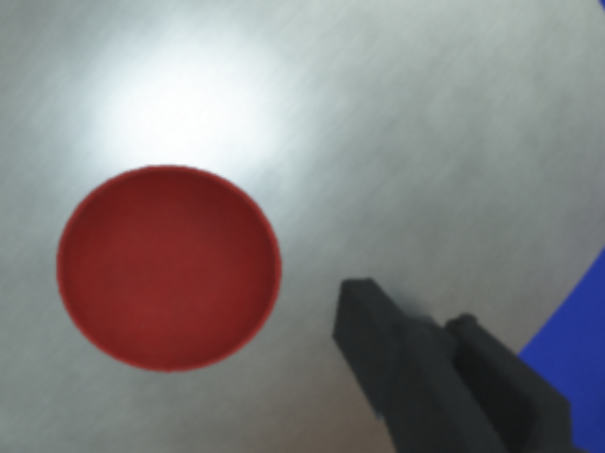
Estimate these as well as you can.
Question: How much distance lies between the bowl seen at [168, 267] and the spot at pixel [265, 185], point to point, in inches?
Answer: about 3in

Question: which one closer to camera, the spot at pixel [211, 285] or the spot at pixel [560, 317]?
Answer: the spot at pixel [211, 285]

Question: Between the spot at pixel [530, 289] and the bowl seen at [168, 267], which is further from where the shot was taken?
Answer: the spot at pixel [530, 289]

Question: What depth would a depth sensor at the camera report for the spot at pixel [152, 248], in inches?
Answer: about 10in

